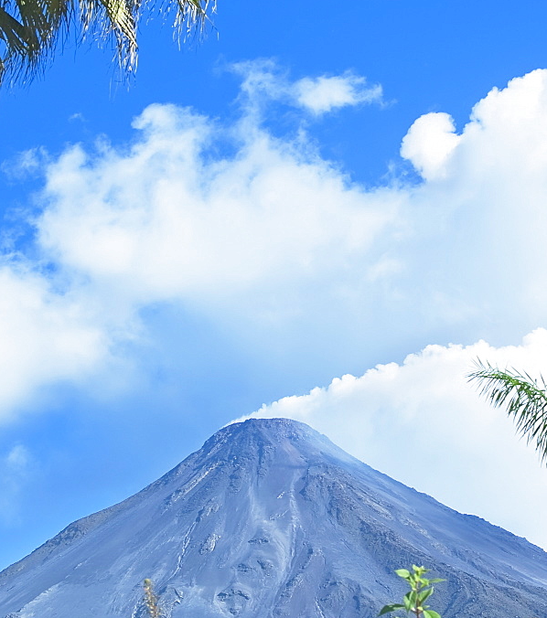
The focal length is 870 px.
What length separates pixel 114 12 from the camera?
6.76 meters

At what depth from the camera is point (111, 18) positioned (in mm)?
6781

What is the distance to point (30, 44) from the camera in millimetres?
7145

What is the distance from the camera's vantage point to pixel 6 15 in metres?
7.00

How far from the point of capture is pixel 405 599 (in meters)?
2.06

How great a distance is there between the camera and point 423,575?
212cm

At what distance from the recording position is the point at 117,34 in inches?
269
